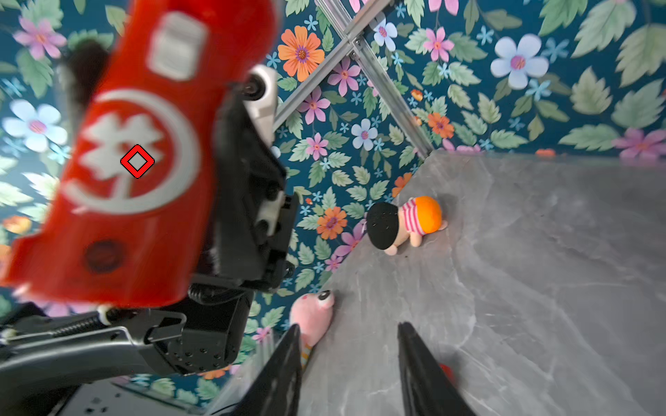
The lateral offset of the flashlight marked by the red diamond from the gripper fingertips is 57 mm to the left.
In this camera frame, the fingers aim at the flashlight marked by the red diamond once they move up.
